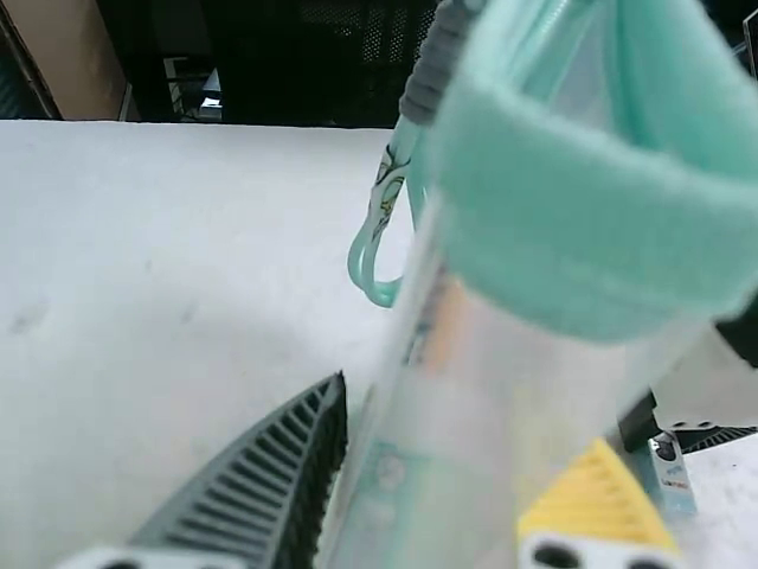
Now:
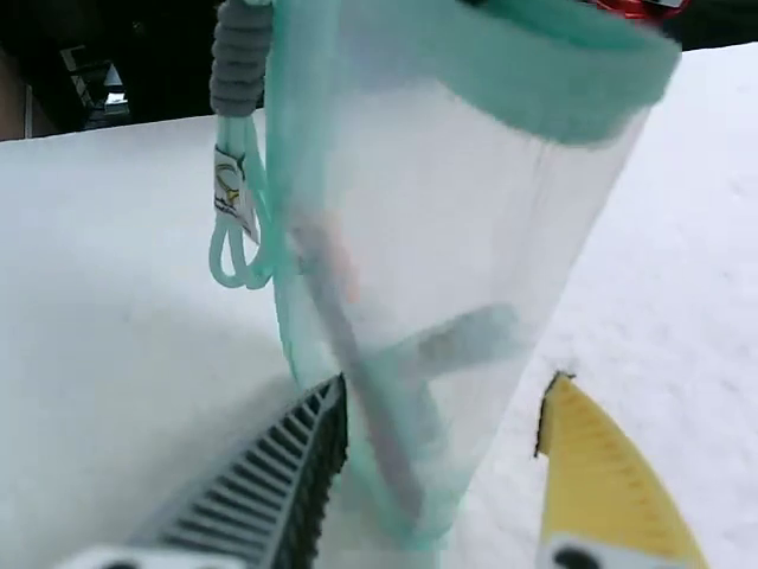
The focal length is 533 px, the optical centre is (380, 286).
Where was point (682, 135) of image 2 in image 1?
out of view
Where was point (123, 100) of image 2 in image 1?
[218, 105]
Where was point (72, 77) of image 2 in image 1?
[170, 84]
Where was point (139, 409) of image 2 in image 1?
[183, 417]
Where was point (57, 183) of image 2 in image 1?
[145, 167]
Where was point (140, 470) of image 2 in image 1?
[172, 486]
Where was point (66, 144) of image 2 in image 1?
[162, 132]
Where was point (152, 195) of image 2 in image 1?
[236, 195]
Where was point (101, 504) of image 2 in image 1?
[122, 517]
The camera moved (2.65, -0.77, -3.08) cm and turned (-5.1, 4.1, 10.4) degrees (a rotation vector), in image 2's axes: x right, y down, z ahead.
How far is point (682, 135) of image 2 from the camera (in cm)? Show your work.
In image 1: out of view, so can't triangulate
Estimated depth ≈ 45.5 cm
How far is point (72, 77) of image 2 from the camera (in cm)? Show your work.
In image 1: (170, 84)
Lens distortion: small
Without the rotation = (170, 84) rotated by (5.1, -4.1, -10.4) degrees = (76, 68)
Parallax in y = 68 - 77 = -9 px, too small to triangulate
Estimated depth ≈ 152.7 cm
